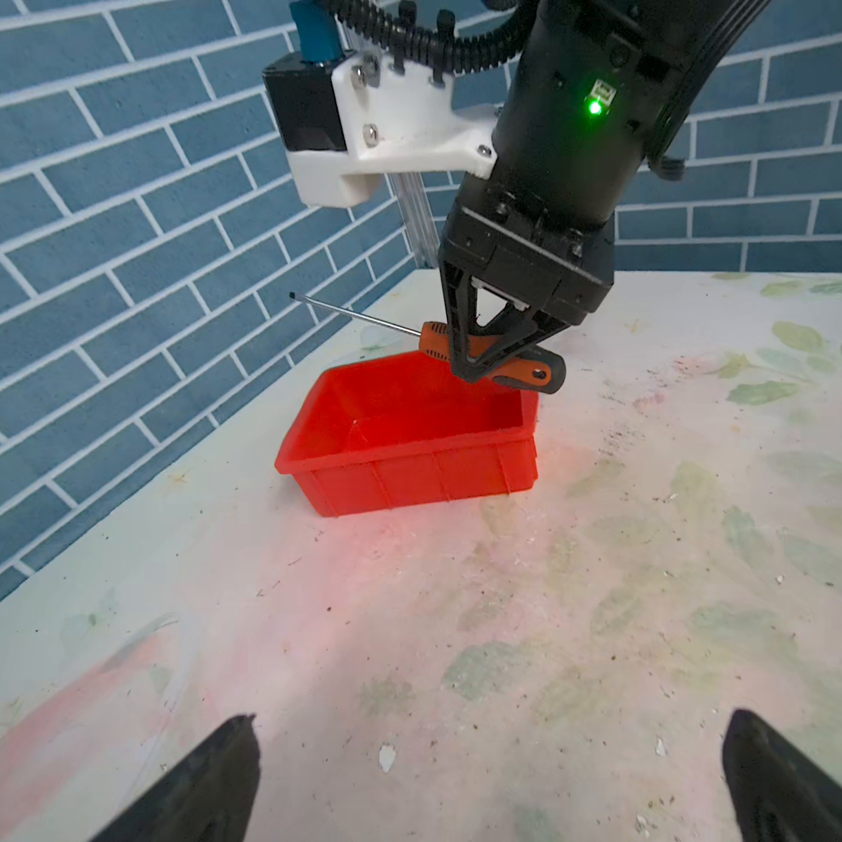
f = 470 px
<question>whats the distance to the screwdriver from the gripper fingers
Measure in cm.</question>
<answer>18.0 centimeters</answer>
